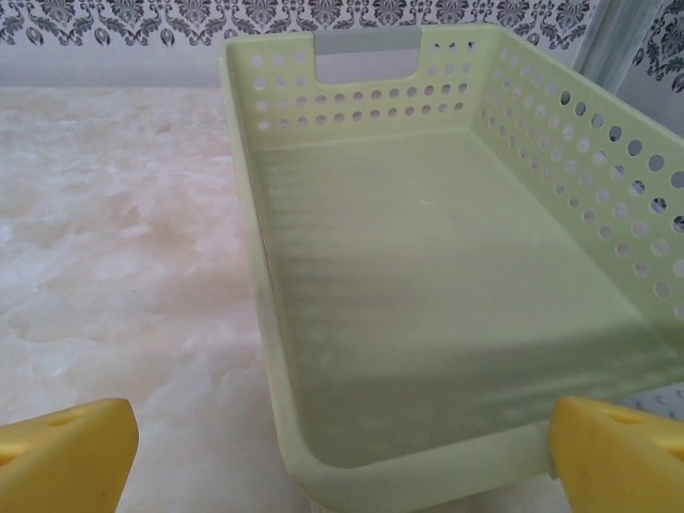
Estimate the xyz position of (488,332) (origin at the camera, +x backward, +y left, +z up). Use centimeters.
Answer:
(-21.7, -7.6, -3.7)

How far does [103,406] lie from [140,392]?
0.11 metres

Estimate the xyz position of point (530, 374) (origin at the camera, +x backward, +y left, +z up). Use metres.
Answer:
(-0.201, -0.091, -0.055)

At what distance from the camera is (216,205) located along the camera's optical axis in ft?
0.93

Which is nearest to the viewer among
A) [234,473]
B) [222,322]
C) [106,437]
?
[106,437]

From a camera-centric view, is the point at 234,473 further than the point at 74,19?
No

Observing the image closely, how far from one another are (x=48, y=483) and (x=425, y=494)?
76 millimetres

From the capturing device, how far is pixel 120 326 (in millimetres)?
214

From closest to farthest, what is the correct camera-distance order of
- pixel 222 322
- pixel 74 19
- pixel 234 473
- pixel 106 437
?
pixel 106 437, pixel 234 473, pixel 222 322, pixel 74 19

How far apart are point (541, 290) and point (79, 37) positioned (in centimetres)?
44.7

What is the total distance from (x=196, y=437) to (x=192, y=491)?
0.069ft

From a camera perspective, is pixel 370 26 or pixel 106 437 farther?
pixel 370 26

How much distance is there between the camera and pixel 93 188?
0.29 m

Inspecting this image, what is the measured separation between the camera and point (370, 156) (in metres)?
0.33

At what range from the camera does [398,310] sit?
226 millimetres

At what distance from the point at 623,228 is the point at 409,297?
124mm

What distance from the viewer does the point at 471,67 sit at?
1.042ft

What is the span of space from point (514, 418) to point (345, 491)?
12.1 centimetres

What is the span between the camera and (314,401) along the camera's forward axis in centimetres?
18.9

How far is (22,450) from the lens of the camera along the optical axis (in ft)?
0.23

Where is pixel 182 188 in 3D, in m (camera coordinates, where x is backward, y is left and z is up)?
(-0.296, 0.113, 0.051)

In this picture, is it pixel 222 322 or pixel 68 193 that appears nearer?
pixel 222 322

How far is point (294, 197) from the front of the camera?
290 millimetres
